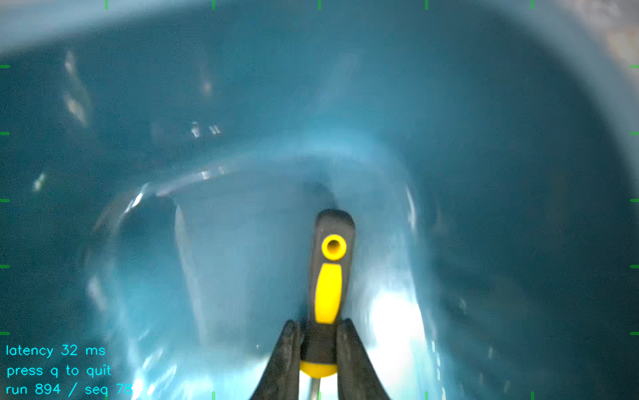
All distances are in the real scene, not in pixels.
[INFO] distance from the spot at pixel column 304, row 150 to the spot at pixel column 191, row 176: 4.5 cm
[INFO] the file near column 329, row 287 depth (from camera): 7.7 cm
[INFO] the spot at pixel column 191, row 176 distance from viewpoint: 8.8 cm
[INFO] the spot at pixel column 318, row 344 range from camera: 7.7 cm
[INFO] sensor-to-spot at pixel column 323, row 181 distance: 9.3 cm
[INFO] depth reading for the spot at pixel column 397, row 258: 9.7 cm
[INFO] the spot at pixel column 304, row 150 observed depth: 9.0 cm
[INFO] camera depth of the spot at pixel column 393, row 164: 9.1 cm
